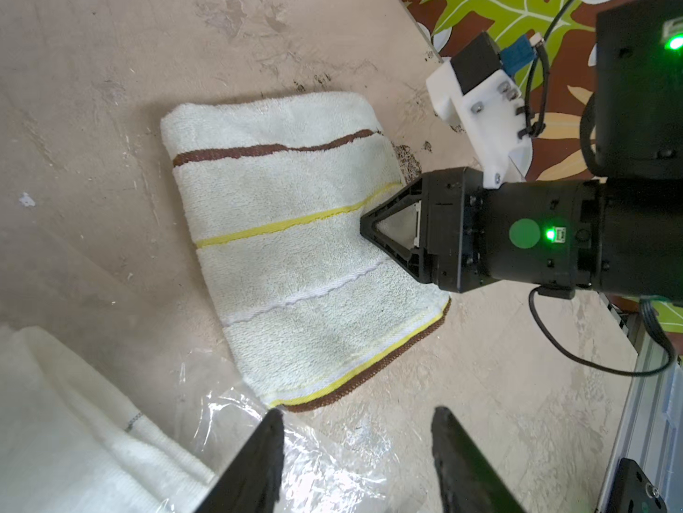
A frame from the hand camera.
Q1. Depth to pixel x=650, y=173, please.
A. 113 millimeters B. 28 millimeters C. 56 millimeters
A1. A

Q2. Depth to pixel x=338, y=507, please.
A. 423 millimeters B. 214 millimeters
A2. B

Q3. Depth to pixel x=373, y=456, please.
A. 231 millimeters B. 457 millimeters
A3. A

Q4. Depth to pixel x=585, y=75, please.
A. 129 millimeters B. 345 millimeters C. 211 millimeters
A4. B

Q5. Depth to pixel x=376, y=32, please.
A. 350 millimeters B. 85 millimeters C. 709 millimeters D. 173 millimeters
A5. A

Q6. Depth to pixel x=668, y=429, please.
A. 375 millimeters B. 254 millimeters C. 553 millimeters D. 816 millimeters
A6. A

